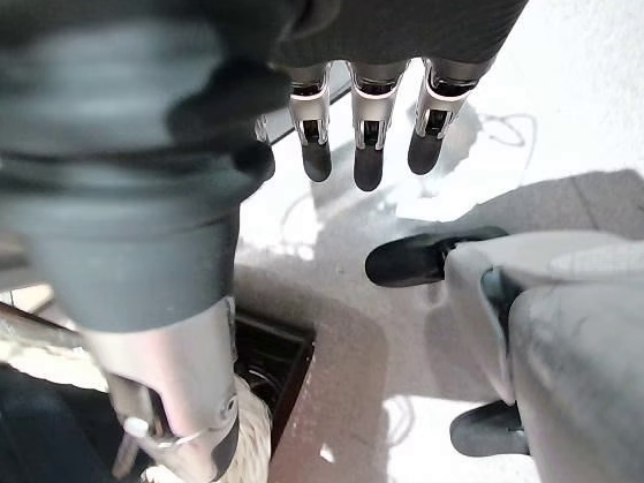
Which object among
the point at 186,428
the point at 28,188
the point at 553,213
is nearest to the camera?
the point at 28,188

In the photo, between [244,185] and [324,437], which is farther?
[324,437]

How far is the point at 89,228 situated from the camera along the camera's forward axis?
0.070 m

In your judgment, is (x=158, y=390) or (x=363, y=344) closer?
(x=158, y=390)

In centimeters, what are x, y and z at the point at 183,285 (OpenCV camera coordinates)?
(-3.3, 1.1, 8.7)

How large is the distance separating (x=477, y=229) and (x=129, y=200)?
0.552 m

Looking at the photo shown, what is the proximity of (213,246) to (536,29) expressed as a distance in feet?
2.153

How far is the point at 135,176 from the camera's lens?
0.067 metres

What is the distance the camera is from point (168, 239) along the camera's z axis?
78 millimetres

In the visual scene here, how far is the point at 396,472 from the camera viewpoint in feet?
1.807

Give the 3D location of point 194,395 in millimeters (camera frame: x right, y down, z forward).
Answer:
(-40, 48, 111)

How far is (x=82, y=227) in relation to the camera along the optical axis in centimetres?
6.9

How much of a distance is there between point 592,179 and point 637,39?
0.671 feet

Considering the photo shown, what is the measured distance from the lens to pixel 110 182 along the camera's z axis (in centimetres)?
6.6

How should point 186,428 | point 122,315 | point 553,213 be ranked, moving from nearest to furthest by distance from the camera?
point 122,315 → point 186,428 → point 553,213

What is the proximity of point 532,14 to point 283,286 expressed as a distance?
21.67 inches

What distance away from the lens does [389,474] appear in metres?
0.553

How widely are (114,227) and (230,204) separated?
22mm

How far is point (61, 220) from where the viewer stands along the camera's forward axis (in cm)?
6.8

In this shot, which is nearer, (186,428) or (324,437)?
(186,428)

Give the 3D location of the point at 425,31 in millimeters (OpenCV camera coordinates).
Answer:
(21, -42, 78)

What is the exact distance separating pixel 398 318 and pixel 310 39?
0.525m

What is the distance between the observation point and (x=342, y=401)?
572mm
